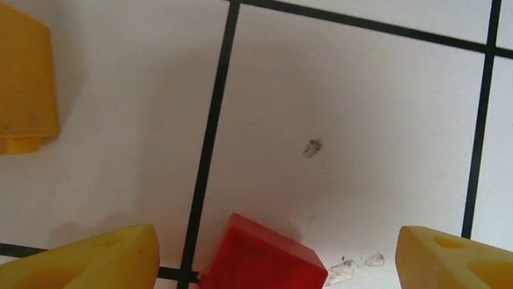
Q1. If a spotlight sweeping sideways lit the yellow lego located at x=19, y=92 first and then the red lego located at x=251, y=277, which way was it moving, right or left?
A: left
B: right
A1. B

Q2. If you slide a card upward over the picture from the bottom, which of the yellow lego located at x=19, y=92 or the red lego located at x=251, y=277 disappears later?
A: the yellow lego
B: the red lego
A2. A

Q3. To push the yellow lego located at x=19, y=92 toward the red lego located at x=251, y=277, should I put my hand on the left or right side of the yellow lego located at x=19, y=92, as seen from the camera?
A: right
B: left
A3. B

